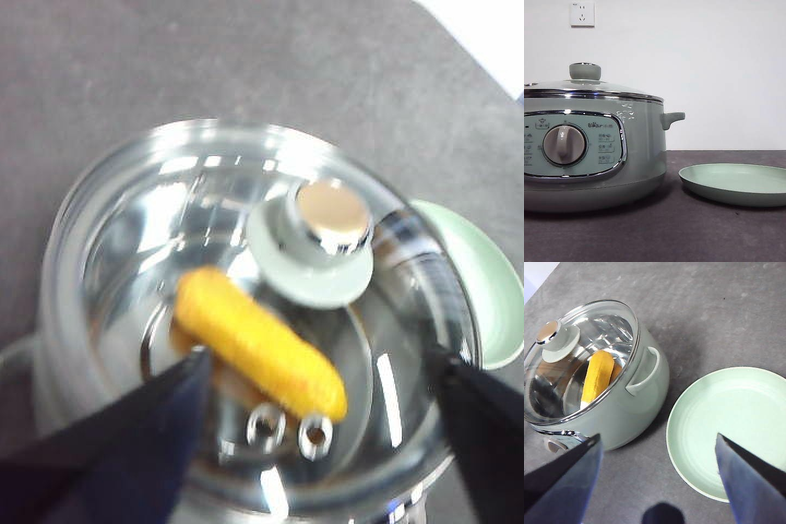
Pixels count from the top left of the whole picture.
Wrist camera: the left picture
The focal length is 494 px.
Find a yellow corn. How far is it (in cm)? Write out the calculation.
Position in the image: (260, 344)
Edges: (178, 283), (343, 417)
Span in the image = sqrt((343 - 178)^2 + (417 - 283)^2) = 213 px
Real span ≈ 12.8 cm
Depth = focal length * real span / span in the image = 494 * 12.8 / 213 = 29.7 cm
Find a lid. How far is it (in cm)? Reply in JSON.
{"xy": [173, 209], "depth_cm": 30.7}
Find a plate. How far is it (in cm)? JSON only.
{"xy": [499, 296], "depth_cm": 54.9}
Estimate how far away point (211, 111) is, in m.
0.550
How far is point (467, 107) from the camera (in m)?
0.803
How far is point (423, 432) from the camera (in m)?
0.255
